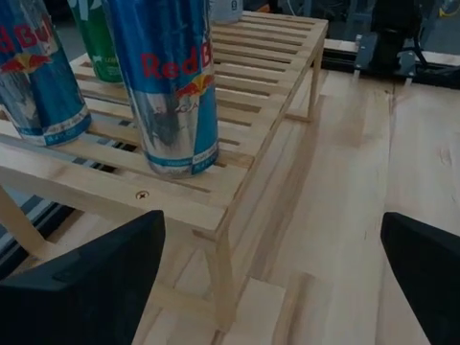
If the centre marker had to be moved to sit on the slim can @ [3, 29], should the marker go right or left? left
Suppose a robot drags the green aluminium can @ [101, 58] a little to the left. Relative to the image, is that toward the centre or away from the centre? away from the centre
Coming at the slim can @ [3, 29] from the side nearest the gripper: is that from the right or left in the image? right
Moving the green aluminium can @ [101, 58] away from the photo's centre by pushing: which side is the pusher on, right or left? right
